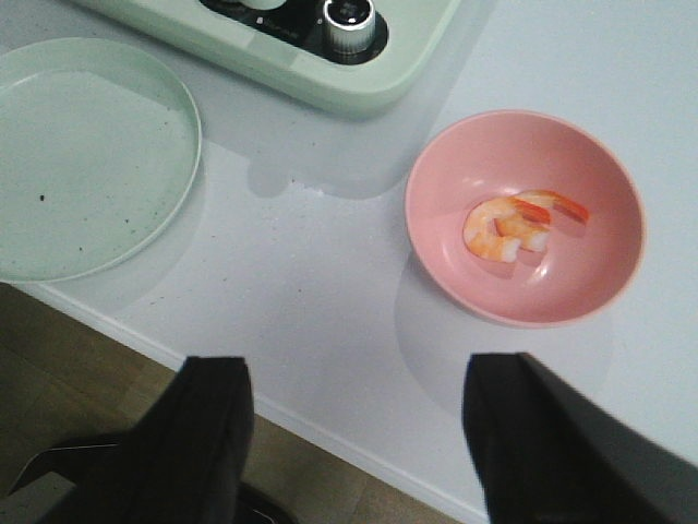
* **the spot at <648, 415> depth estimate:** 0.317m
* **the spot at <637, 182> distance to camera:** 0.375m
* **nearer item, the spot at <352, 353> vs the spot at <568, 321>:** the spot at <568, 321>
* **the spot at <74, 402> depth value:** 1.078m
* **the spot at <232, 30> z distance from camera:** 0.344m
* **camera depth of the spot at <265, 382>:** 0.321m
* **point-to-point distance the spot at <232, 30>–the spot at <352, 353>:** 0.217m
